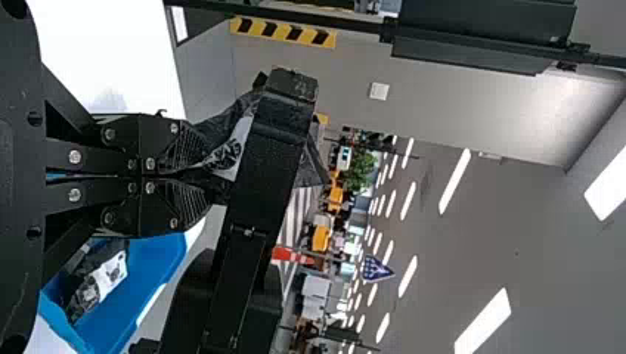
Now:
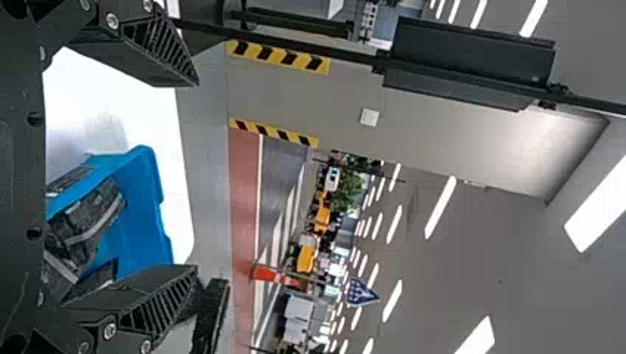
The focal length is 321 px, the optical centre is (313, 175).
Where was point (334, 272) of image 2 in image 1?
[349, 250]
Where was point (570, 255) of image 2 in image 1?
[590, 225]
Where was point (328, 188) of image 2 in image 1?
[340, 167]
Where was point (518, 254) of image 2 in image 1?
[536, 225]
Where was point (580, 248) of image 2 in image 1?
[601, 216]
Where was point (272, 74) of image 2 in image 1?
[277, 52]
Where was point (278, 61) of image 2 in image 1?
[283, 37]
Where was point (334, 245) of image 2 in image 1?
[348, 224]
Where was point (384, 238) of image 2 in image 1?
[398, 215]
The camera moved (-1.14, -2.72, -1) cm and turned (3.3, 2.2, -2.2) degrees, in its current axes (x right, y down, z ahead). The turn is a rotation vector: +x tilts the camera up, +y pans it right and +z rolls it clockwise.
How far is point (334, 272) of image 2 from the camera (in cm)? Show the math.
Match in image 1: (349, 250)
Lens distortion: small
Corrected for the turn = (349, 250) rotated by (-3.3, -2.2, 2.2) degrees = (334, 271)
Disparity in y = 271 - 272 = -1 px, too small to triangulate
Depth: about 765.5 cm
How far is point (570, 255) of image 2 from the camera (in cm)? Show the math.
Match in image 1: (590, 225)
Lens distortion: small
Corrected for the turn = (590, 225) rotated by (-3.3, -2.2, 2.2) degrees = (570, 252)
Disparity in y = 252 - 255 = -3 px, too small to triangulate
Depth: about 211.4 cm
